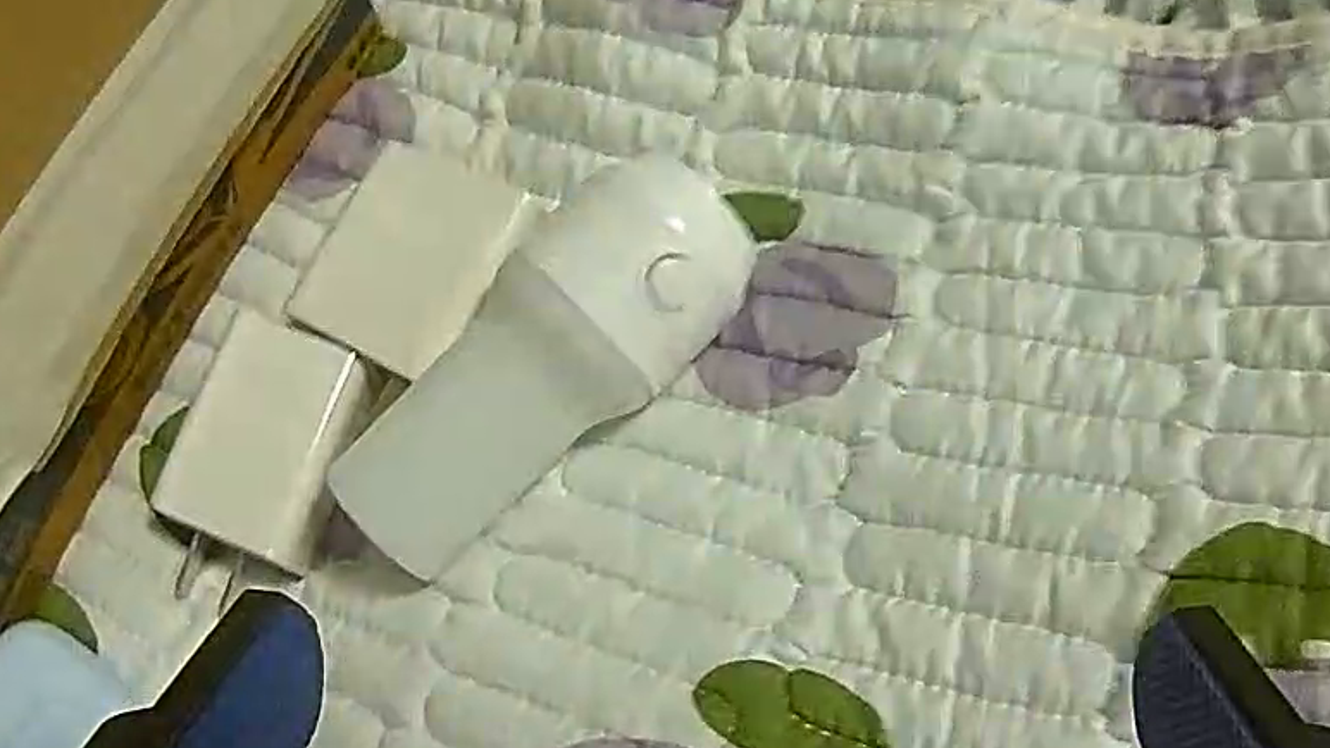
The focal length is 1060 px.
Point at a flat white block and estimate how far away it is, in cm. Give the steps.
Position in the image: (416, 264)
Endpoints: (349, 349), (469, 163)
Span in pixels = √((469 - 349)² + (349 - 163)²) = 221 px
Actual span ≈ 5.2 cm
Depth = focal length · actual span / span in pixels = 1060 · 5.2 / 221 = 24.9 cm
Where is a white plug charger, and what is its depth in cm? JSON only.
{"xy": [264, 436], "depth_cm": 22.2}
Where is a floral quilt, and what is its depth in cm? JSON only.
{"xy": [1165, 393], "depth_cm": 19.6}
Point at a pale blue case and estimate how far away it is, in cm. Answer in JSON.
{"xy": [31, 716], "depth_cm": 17.6}
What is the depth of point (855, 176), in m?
0.25
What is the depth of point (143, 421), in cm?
24.0
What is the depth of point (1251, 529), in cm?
17.1
